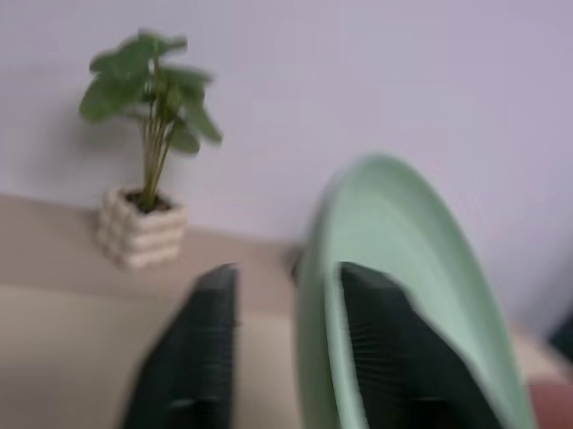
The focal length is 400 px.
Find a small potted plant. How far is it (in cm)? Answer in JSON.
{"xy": [144, 89], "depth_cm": 43.9}
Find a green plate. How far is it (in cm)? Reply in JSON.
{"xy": [382, 220], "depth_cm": 20.6}
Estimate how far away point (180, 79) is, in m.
0.45
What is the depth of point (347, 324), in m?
0.09
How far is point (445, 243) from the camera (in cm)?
23.1
